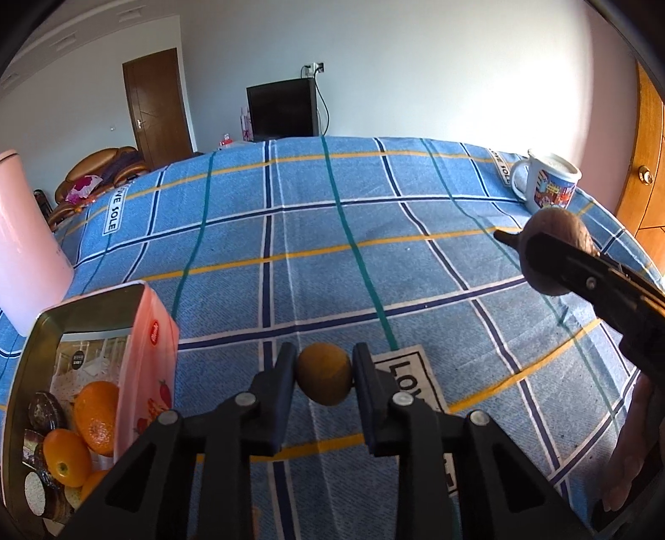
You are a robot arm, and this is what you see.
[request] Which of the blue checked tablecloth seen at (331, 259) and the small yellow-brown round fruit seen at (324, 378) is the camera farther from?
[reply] blue checked tablecloth
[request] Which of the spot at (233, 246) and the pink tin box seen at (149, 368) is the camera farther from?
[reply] spot at (233, 246)
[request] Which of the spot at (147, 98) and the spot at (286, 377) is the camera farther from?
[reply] spot at (147, 98)
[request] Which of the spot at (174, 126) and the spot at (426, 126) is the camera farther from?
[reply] spot at (174, 126)
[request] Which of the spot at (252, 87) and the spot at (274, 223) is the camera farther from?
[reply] spot at (252, 87)
